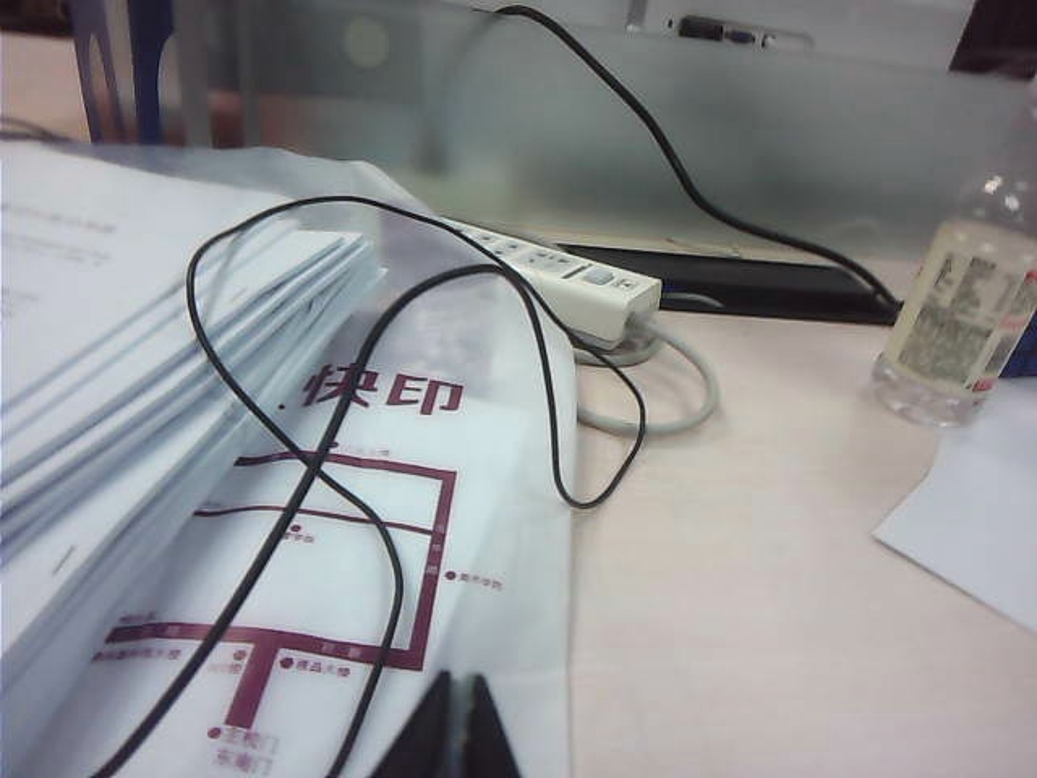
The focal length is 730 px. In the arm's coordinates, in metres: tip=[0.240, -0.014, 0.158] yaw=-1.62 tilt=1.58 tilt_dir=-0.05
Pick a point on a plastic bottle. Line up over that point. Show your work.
Plastic bottle: at (969, 303)
Spot straight below the gripper: below the image
Offset right in the image: about 0.246 m
Offset up in the image: about 0.310 m
Image right, in the arm's axes = (cos(yaw), sin(yaw)) = (cos(-1.62), sin(-1.62)) = (-0.049, -0.999)
Image up, in the arm's axes = (-sin(yaw), cos(yaw)) = (0.999, -0.049)
Move = offset right * image right + offset up * image up = 0.246 * (-0.049, -0.999) + 0.310 * (0.999, -0.049) = (0.298, -0.261) m
New position = tip + move = (0.240, -0.014) + (0.298, -0.261) = (0.538, -0.275) m
Length of the move = sqrt(0.298^2 + (-0.261)^2) = 0.396 m
Lined up to begin with (within 0.02 m)? 0.396 >= 0.02, so no
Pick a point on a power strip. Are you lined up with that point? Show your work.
Power strip: at (592, 295)
Spot straight below the gripper: below the image
Offset right in the image: about 0.046 m
Offset up in the image: about 0.348 m
Image right, in the arm's axes = (cos(yaw), sin(yaw)) = (cos(-1.62), sin(-1.62)) = (-0.049, -0.999)
Image up, in the arm's axes = (-sin(yaw), cos(yaw)) = (0.999, -0.049)
Move = offset right * image right + offset up * image up = 0.046 * (-0.049, -0.999) + 0.348 * (0.999, -0.049) = (0.345, -0.063) m
New position = tip + move = (0.240, -0.014) + (0.345, -0.063) = (0.585, -0.077) m
Length of the move = sqrt(0.345^2 + (-0.063)^2) = 0.351 m
Lined up (within 0.02 m)? 0.351 >= 0.02, so no
